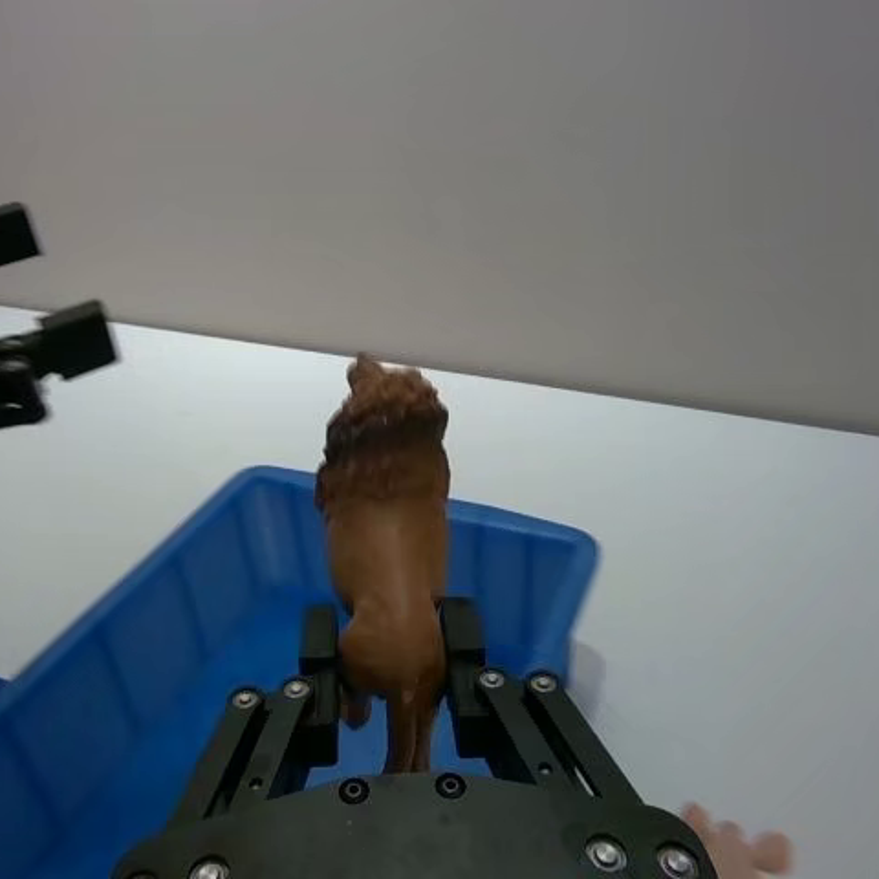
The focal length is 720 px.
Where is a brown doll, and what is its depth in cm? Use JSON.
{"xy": [383, 497], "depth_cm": 16.3}
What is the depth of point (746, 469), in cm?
44.6
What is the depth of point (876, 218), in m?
0.41
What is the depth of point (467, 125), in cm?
49.6
